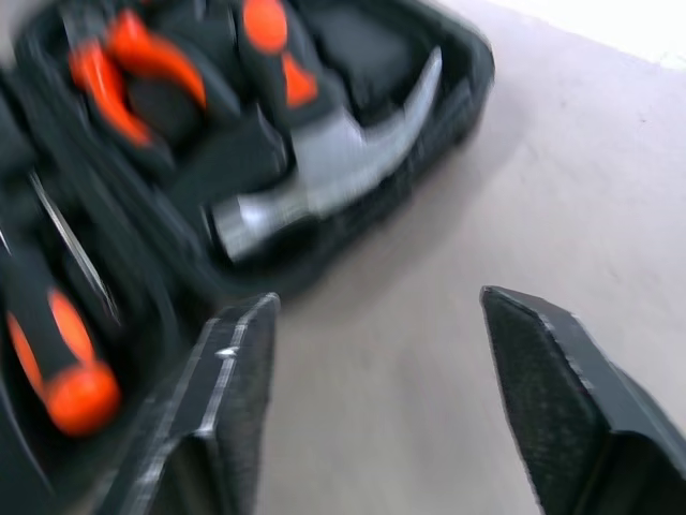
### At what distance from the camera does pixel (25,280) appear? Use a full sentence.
Pixel (25,280) lies at roughly 0.159 metres from the camera.

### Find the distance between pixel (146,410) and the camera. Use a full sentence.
Pixel (146,410) lies at roughly 0.061 metres from the camera.

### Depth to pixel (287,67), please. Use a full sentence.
Seen from the camera, pixel (287,67) lies at a depth of 0.171 metres.

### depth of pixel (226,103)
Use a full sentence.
The distance from the camera to pixel (226,103) is 0.180 metres.

